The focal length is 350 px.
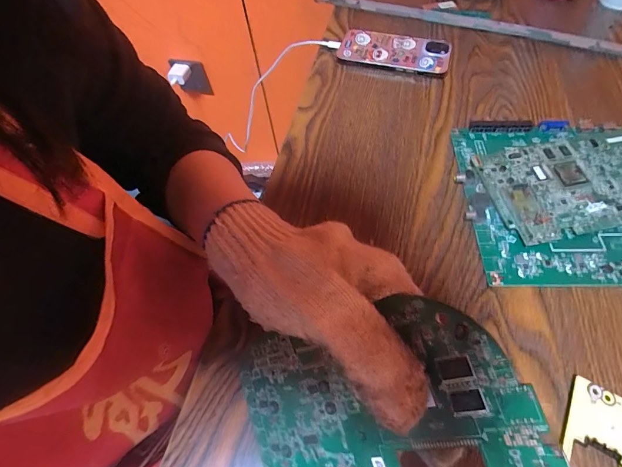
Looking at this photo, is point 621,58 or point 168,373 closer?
point 168,373

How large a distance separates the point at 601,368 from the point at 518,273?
8.2 centimetres

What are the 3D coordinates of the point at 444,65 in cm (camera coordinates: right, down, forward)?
(16.4, -20.5, 39.8)

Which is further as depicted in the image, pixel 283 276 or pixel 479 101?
pixel 479 101

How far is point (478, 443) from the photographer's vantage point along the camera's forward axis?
0.14 m

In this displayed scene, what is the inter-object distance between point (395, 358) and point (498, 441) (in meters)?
0.05

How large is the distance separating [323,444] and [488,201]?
23.6cm

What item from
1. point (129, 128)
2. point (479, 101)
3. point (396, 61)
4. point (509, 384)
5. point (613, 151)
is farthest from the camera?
point (396, 61)

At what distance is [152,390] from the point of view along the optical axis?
25.3 cm

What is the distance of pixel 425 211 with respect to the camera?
32.1cm

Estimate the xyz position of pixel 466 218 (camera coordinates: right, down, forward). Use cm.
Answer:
(14.0, -1.4, 29.8)

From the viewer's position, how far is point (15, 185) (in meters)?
0.16

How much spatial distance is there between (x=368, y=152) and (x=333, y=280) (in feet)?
0.81

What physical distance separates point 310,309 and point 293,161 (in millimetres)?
251

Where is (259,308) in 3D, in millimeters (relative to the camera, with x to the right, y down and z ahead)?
(-23, 34, 167)

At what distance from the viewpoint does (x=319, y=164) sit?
0.37 metres

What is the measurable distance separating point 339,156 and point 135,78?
19.8cm

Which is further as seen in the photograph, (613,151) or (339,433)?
(613,151)

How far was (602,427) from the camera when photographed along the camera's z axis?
21.1 centimetres

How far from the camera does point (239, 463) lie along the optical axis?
0.24 m

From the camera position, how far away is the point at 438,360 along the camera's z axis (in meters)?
0.14

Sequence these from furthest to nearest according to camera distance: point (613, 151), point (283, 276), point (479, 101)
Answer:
point (479, 101) → point (613, 151) → point (283, 276)

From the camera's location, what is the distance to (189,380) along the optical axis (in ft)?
0.90
